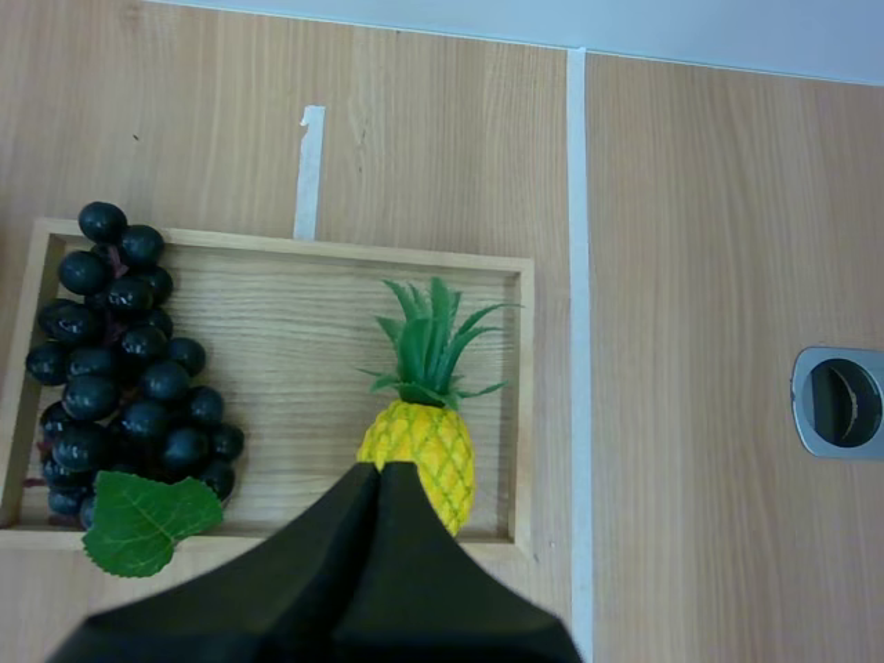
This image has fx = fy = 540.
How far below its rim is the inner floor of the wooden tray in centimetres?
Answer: 1.6 centimetres.
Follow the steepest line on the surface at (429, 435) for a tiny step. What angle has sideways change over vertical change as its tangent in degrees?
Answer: 65 degrees.
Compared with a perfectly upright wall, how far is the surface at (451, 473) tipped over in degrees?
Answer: 59 degrees.
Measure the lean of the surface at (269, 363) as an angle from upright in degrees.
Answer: 90 degrees.
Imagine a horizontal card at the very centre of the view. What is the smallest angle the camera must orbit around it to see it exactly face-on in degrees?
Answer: 11 degrees.
